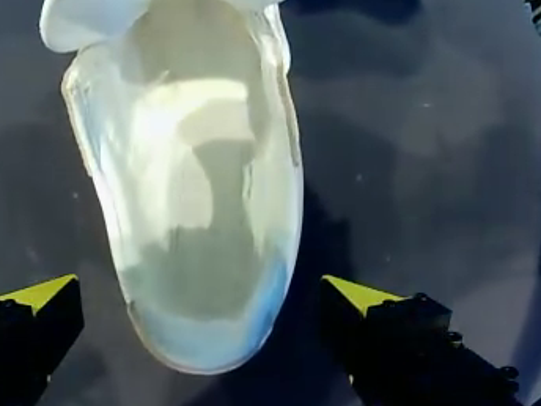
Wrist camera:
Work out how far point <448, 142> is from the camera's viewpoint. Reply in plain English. Its depth is about 24.3 cm.
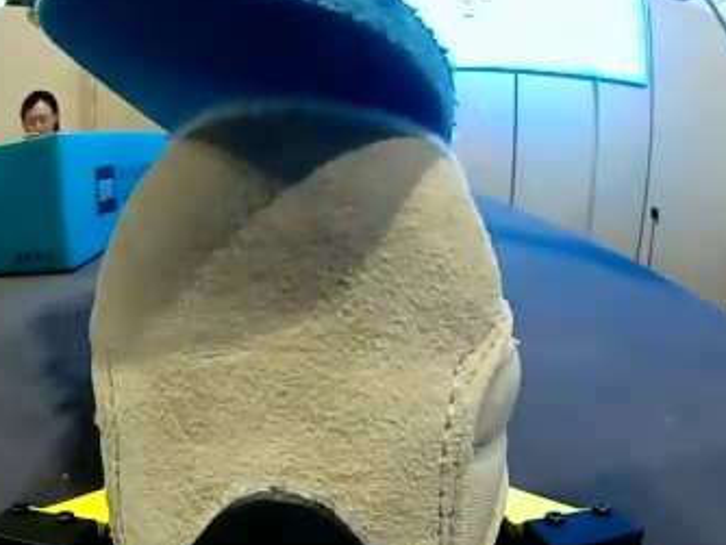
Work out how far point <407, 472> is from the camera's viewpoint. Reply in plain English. Its depth is about 6.8 cm.
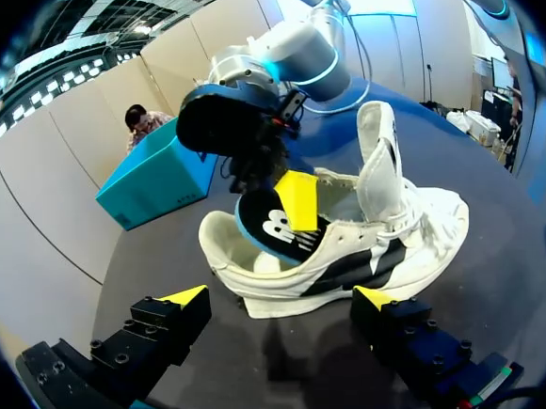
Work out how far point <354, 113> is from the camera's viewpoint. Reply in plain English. Its depth is about 48.2 cm.
